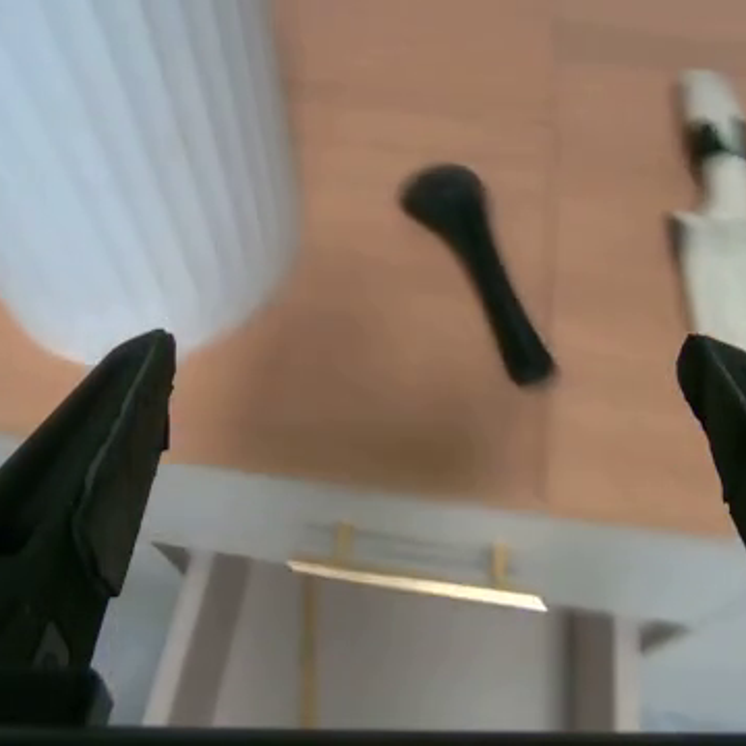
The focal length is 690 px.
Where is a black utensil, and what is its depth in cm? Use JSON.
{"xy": [446, 189], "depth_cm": 37.4}
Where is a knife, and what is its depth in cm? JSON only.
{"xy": [722, 245], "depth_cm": 38.0}
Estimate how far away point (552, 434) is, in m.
0.326
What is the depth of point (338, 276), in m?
0.373
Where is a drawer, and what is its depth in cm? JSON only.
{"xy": [297, 651], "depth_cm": 65.1}
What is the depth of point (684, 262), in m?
0.381
